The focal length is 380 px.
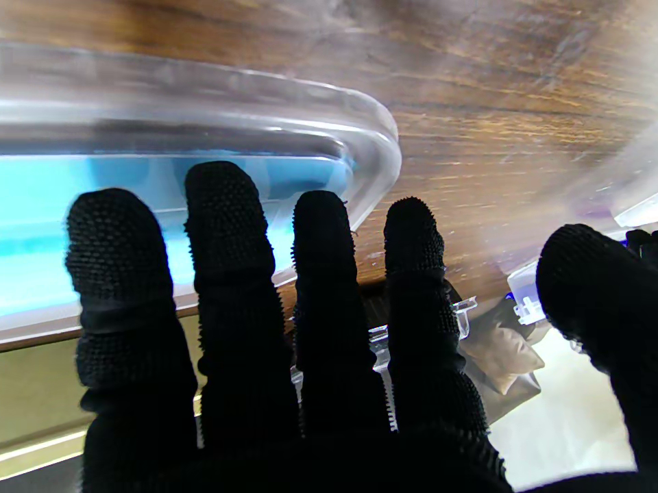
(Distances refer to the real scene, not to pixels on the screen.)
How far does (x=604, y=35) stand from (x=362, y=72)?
3.02 inches

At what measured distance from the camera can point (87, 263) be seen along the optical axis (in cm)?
5.9

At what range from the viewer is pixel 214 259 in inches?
2.66

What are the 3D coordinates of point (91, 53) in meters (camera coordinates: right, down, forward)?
(-0.040, -0.033, 0.062)

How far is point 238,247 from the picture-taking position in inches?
2.70

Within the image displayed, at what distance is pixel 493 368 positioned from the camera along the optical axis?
789mm

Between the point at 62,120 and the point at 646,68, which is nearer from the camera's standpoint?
the point at 62,120

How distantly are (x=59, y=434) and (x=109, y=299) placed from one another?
0.15m

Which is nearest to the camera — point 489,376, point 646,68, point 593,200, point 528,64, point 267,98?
point 267,98

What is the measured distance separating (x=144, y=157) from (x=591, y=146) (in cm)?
20.1

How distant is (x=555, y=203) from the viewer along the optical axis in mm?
259

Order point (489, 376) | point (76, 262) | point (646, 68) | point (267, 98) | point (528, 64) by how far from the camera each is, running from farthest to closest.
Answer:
1. point (489, 376)
2. point (646, 68)
3. point (528, 64)
4. point (267, 98)
5. point (76, 262)

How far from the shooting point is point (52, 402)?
0.16 m

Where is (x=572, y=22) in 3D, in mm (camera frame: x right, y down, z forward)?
(63, -59, 98)

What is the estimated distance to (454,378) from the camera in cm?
9.4

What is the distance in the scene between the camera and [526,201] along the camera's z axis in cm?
23.4

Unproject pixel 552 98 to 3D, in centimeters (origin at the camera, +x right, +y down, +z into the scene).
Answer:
(7.7, -5.1, 13.0)

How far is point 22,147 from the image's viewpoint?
0.06 m

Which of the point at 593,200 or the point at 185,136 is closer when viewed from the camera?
the point at 185,136

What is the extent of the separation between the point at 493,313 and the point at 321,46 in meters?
0.91

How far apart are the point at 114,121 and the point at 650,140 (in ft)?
0.88

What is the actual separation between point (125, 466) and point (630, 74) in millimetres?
187
